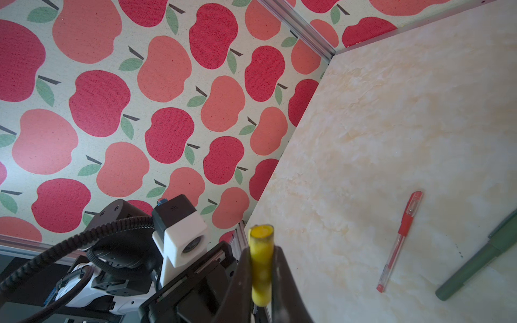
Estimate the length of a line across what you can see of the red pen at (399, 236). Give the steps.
Physical size ≈ 15.3 cm
Edges: (378, 290), (418, 191)
Size in the image = √((418 − 378)² + (290 − 191)²) = 107 px
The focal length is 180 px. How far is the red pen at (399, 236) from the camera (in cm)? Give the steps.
Distance = focal length × physical size ÷ size in the image = 180 × 15.3 ÷ 107 = 25.7 cm
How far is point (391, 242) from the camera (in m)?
0.281
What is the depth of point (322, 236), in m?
0.394
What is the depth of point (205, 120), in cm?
63.8
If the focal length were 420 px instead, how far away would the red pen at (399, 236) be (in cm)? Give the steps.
Distance = focal length × physical size ÷ size in the image = 420 × 15.3 ÷ 107 = 60.1 cm
